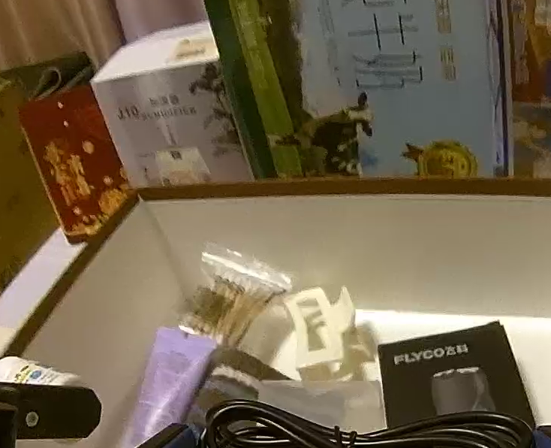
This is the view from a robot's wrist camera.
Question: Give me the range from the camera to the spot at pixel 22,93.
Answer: 127.3 cm

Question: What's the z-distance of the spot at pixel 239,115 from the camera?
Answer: 45.3 cm

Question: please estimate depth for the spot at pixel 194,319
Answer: 36.9 cm

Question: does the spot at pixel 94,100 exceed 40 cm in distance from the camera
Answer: Yes

